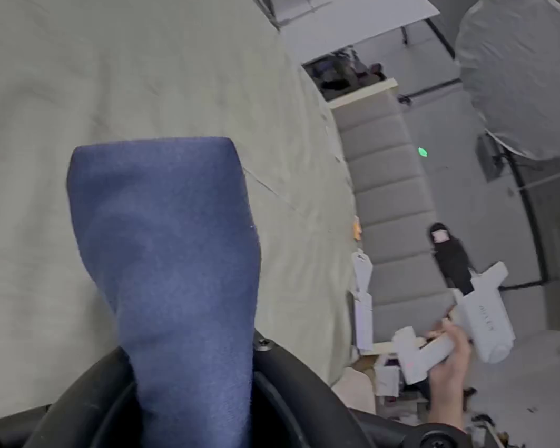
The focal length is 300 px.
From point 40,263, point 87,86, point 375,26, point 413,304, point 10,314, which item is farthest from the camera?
point 375,26

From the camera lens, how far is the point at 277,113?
24.17 inches

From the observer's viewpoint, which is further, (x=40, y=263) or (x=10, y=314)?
(x=40, y=263)

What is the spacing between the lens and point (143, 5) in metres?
0.265

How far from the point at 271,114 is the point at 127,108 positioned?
393 mm

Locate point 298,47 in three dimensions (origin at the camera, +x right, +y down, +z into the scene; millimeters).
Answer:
(295, -1917, 2950)

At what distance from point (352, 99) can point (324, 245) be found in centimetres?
104.5

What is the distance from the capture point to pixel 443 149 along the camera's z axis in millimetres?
6687

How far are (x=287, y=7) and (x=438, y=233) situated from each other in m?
4.018

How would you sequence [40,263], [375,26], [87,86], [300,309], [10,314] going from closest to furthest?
[10,314], [40,263], [87,86], [300,309], [375,26]

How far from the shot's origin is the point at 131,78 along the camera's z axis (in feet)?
0.757

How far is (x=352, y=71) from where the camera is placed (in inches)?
179.13

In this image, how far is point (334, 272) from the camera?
760 mm

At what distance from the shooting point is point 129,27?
23.7cm

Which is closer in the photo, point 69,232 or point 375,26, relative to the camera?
point 69,232

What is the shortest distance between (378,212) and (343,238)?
1.431 feet

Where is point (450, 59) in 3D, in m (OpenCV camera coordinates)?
(4.969, -4.209, 6.739)

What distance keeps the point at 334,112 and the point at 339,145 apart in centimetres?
25.0

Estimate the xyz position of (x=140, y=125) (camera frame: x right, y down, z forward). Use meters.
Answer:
(-0.120, -0.087, 0.232)

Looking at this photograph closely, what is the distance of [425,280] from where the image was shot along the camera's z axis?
1.136m

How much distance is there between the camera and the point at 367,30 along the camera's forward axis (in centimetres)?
256.3

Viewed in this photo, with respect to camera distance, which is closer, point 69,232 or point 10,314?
point 10,314

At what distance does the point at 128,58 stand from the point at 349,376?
0.791m
